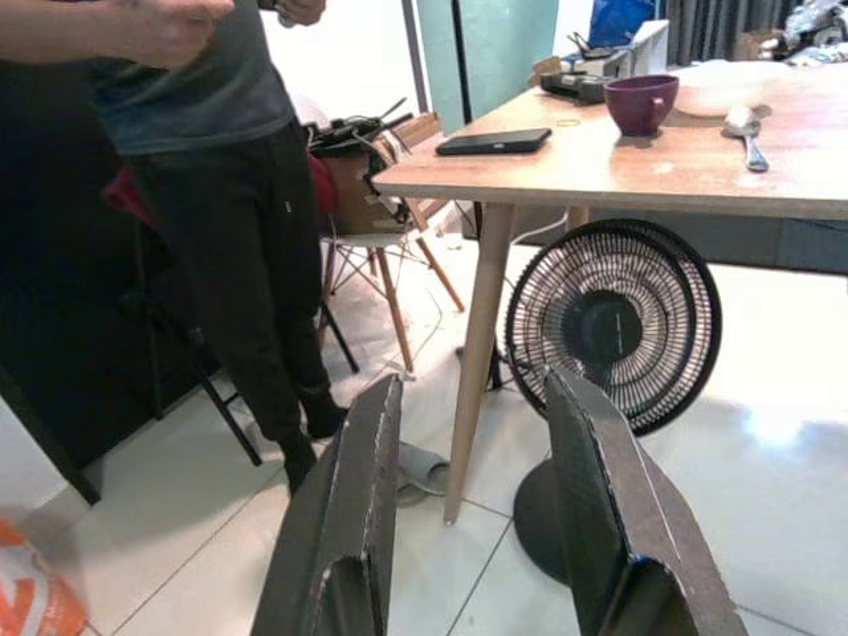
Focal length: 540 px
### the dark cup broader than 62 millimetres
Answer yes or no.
yes

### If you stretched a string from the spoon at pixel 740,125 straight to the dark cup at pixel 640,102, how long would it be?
Close to 137 millimetres.

